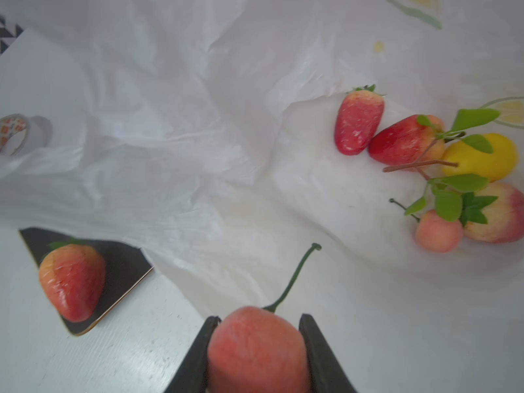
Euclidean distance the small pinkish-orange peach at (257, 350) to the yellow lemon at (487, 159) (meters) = 0.286
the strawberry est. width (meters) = 0.049
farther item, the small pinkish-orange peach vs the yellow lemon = yellow lemon
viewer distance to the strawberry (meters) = 0.265
